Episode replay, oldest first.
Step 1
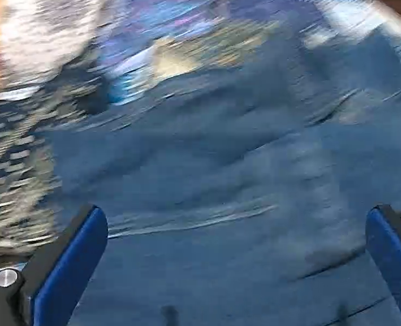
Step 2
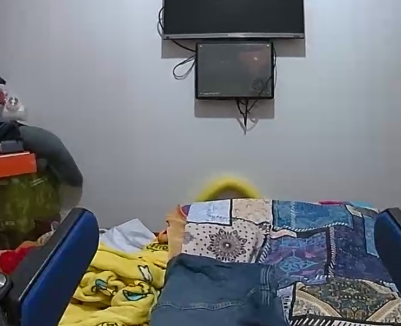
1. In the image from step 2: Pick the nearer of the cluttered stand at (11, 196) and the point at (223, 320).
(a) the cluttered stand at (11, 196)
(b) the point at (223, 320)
(b) the point at (223, 320)
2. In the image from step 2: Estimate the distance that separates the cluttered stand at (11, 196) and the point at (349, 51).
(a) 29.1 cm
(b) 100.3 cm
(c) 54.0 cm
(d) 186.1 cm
(d) 186.1 cm
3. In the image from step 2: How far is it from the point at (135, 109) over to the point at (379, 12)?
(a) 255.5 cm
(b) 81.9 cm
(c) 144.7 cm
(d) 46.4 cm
(c) 144.7 cm
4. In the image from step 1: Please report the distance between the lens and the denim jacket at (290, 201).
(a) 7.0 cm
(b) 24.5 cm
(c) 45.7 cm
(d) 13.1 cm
(b) 24.5 cm
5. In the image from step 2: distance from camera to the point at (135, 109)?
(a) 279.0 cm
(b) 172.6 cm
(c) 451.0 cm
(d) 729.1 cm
(b) 172.6 cm
